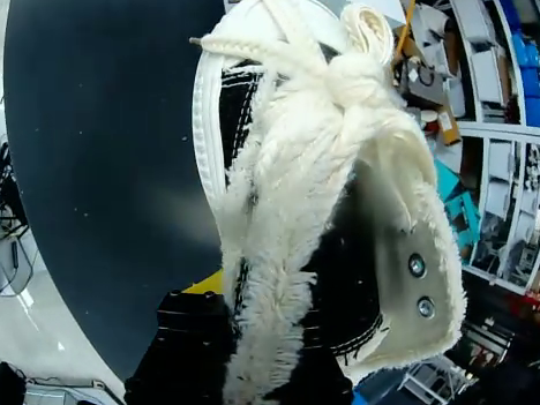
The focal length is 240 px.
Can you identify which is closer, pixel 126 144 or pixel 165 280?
pixel 126 144

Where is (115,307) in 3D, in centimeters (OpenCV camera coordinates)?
(-25.2, 18.7, 32.6)

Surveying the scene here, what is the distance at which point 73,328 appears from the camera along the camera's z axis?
0.91m

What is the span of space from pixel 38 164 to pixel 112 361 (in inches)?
15.79

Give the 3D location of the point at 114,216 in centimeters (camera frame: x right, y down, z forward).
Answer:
(-22.2, 2.4, 30.0)

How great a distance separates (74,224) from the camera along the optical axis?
0.27 meters

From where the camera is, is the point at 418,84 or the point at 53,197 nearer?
the point at 53,197

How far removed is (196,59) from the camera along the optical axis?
11.87 inches

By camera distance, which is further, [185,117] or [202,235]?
[202,235]

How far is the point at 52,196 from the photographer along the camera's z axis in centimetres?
24.7

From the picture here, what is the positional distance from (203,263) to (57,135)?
1.001 ft

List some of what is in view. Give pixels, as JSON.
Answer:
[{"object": "shoe", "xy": [321, 163]}]

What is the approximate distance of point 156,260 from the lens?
34.3cm

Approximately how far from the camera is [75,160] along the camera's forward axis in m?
0.26

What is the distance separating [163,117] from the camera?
0.991 feet

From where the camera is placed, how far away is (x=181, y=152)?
1.070 ft

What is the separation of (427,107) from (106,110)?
1.82 m

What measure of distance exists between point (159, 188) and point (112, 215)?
0.08m
